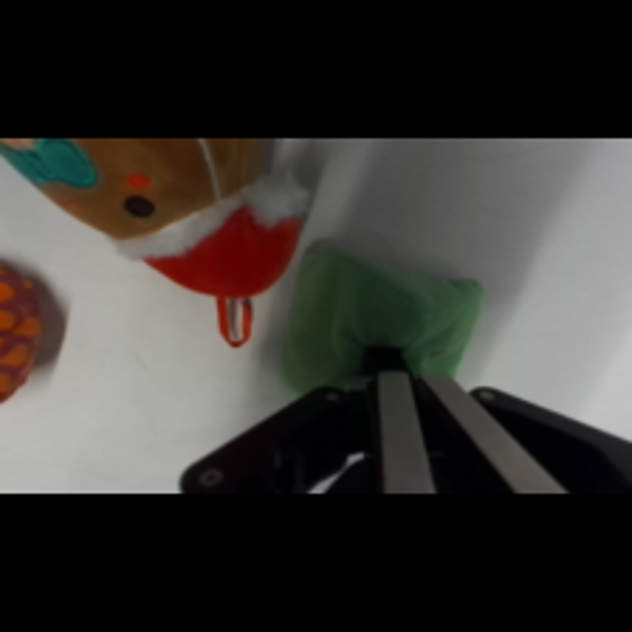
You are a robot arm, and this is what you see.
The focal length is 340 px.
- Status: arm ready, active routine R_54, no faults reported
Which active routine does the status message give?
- R_54
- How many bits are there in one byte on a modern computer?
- Eight bits
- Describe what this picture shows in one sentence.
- A gripper is reaching down onto a soft green item on a white surface, with a brown plush toy in a red and white hat and part of an orange and purple patterned object nearby.
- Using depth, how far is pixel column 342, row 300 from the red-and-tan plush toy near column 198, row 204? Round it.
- approx. 0.07 metres
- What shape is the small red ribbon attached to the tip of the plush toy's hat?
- It is a narrow loop.
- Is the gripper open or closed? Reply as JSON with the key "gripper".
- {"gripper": "closed"}
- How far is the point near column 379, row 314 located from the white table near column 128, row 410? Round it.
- approx. 0.15 metres
